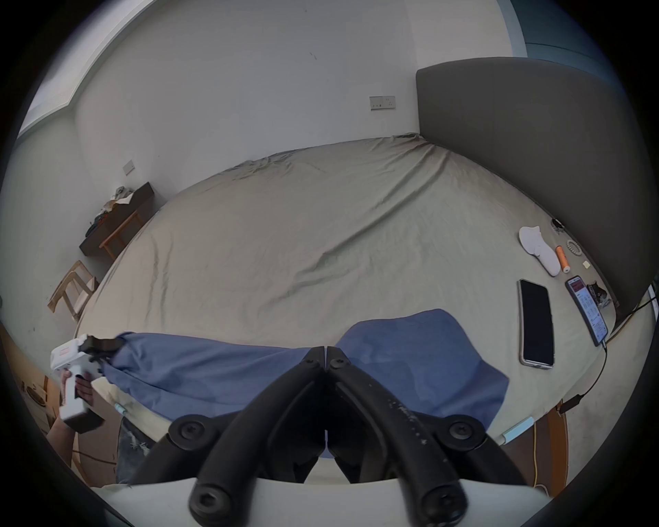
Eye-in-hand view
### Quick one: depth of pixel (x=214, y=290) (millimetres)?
355 mm

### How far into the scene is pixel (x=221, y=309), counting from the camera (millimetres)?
317 mm

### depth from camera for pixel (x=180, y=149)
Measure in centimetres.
105.3 cm

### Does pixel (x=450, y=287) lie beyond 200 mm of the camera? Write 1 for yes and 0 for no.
1

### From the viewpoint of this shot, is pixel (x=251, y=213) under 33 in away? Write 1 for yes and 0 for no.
1

